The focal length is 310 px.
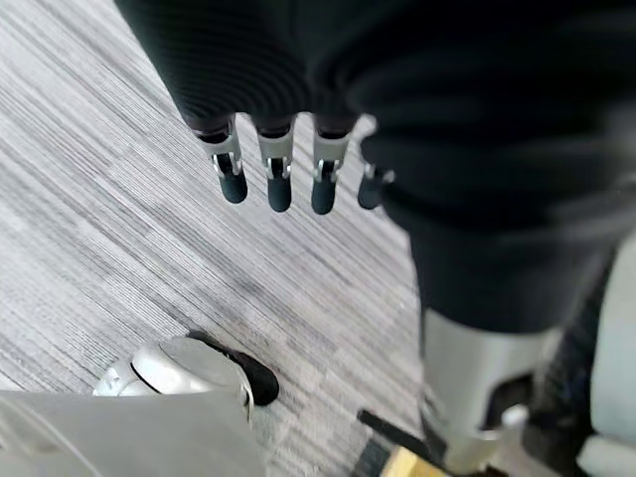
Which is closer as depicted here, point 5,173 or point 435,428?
point 435,428

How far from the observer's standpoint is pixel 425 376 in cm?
7.5

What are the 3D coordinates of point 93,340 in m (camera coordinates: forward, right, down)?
(0.444, -0.332, 0.121)

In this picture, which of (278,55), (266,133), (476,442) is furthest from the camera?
(266,133)

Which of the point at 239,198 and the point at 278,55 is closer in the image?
the point at 278,55

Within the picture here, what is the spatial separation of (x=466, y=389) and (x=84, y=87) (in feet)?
2.188

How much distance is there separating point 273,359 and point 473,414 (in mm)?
464

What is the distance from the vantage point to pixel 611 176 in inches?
1.63

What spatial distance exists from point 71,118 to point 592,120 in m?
0.650

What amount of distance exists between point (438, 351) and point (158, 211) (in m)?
0.529

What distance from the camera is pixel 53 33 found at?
0.492 m

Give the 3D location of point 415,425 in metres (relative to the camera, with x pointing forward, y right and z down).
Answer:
(0.541, 0.158, 0.296)

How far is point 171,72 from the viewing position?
0.064m

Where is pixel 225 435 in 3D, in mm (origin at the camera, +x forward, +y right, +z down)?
(195, -63, 113)

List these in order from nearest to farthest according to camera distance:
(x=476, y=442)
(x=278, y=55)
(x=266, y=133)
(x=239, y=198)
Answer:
(x=278, y=55) → (x=476, y=442) → (x=266, y=133) → (x=239, y=198)

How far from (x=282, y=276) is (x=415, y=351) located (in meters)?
0.276

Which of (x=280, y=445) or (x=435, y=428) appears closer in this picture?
(x=435, y=428)

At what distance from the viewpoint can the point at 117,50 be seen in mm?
516

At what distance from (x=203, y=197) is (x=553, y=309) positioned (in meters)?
0.536

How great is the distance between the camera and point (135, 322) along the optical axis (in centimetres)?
46.3

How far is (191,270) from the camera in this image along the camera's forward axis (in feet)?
1.622

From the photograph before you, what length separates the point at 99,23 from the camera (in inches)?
20.26

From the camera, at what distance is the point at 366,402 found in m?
0.525
